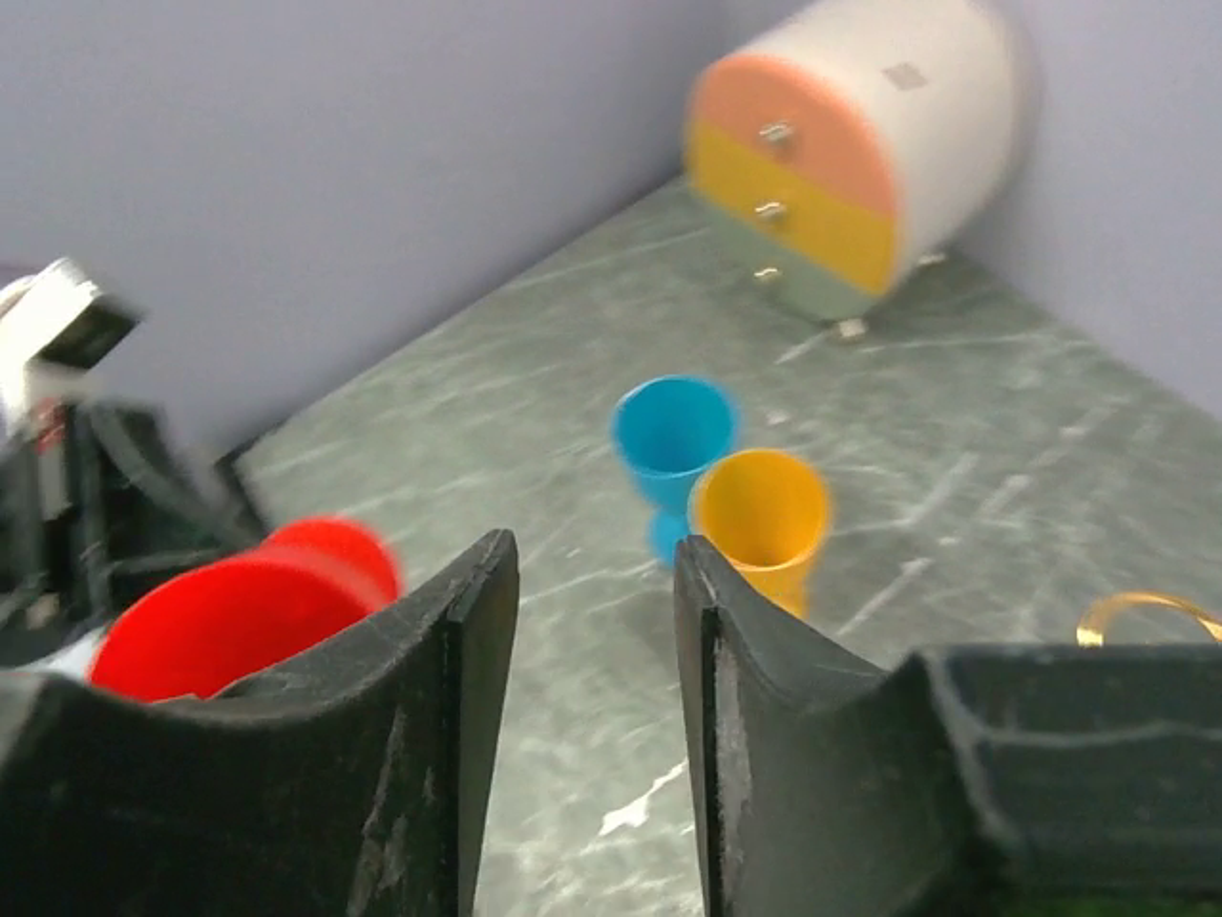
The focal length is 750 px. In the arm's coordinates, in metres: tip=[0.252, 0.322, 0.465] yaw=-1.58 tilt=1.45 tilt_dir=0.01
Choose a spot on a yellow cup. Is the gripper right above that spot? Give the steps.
Yellow cup: at (760, 505)
Where the gripper would land: (712, 818)
Offset right in the picture ≈ 0.049 m
Offset up in the picture ≈ 0.184 m
Picture right, in the arm's axes = (cos(yaw), sin(yaw)) = (cos(-1.58), sin(-1.58)) = (-0.009, -1.000)
Picture up, in the arm's axes = (-sin(yaw), cos(yaw)) = (1.000, -0.009)
Move = offset right · picture right + offset up · picture up = 0.049 · (-0.009, -1.000) + 0.184 · (1.000, -0.009) = (0.184, -0.051) m
Target = tip + move = (0.252, 0.322) + (0.184, -0.051) = (0.436, 0.271) m
Distance to move = √(0.184² + (-0.051)²) = 0.191 m
Lined up (within 0.02 m)? 0.191 ≥ 0.02, so no
